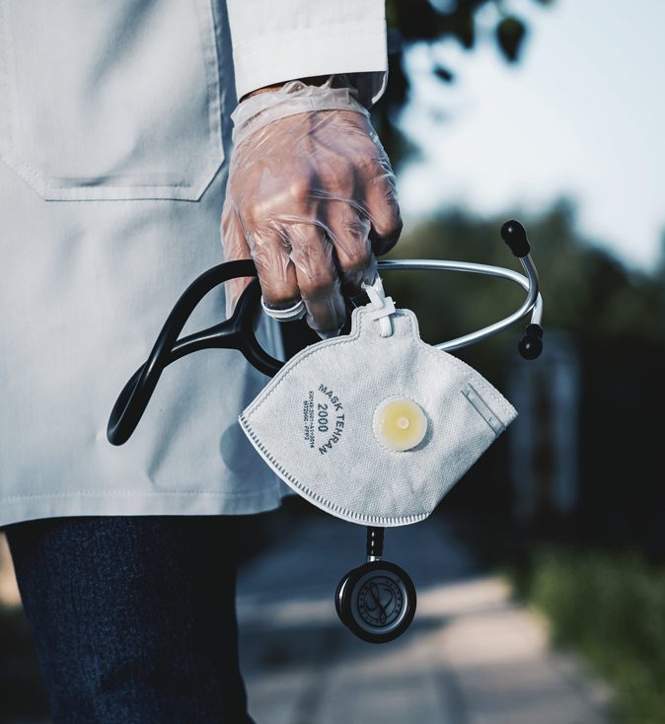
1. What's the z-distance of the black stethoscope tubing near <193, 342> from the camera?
The camera is 84.5cm from the black stethoscope tubing near <193, 342>.
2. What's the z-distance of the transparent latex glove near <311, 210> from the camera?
The camera is 82.9cm from the transparent latex glove near <311, 210>.
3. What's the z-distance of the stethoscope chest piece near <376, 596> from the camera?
The camera is 85.9cm from the stethoscope chest piece near <376, 596>.
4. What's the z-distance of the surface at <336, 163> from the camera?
The camera is 84.0cm from the surface at <336, 163>.
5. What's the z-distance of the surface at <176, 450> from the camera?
The camera is 91.8cm from the surface at <176, 450>.
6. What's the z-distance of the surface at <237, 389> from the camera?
The camera is 94.4cm from the surface at <237, 389>.
